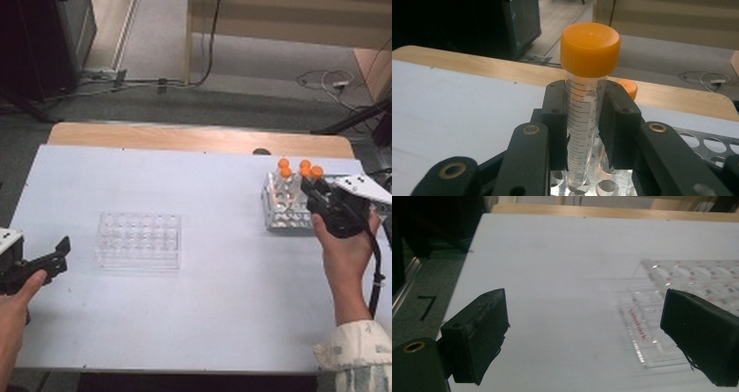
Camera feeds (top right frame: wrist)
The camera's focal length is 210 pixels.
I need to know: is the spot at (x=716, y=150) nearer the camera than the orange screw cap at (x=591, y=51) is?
no

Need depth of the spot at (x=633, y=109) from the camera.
Looks like 7.6cm.

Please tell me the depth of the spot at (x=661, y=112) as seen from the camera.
33.5cm.

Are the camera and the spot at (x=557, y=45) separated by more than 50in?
yes

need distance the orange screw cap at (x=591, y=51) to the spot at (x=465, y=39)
152.1cm or so.

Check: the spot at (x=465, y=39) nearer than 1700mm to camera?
yes

